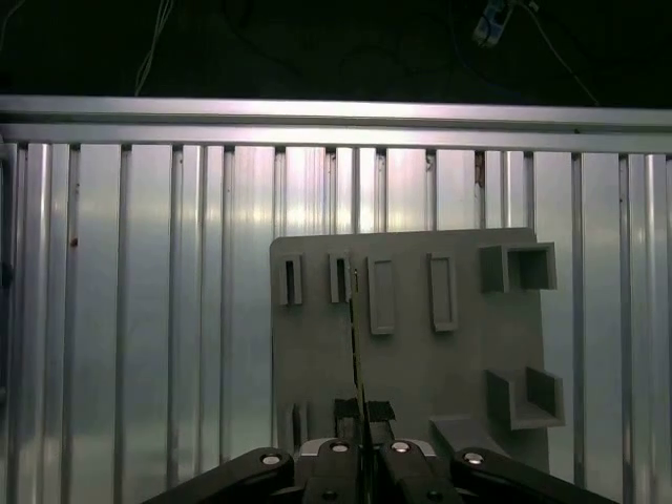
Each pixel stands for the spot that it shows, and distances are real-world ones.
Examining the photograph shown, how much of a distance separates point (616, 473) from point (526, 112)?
0.295 m

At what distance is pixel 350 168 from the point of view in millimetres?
329

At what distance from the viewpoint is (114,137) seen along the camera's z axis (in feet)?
1.055

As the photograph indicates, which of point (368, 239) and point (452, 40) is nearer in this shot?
point (368, 239)

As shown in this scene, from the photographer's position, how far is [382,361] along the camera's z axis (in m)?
0.316

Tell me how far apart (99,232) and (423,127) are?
26.8cm

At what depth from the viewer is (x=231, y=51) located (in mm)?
1158

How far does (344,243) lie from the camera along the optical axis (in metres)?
0.318

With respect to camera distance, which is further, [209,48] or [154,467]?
[209,48]

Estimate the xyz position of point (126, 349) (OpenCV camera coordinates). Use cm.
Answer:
(-15.9, 7.0, 31.6)

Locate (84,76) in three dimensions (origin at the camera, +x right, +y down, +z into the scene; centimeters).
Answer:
(-69.6, -50.8, 114.8)

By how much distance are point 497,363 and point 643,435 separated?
0.134 meters

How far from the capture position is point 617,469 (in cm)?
32.5

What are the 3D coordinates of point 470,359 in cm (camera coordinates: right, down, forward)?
(10.5, 7.8, 31.8)

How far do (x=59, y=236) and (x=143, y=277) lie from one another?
0.072 metres

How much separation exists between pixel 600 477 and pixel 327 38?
3.865ft

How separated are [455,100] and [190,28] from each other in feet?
2.535

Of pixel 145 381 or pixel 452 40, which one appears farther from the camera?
pixel 452 40

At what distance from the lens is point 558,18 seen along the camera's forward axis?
3.922 feet

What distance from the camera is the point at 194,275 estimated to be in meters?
0.321

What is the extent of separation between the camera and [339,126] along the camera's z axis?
331mm
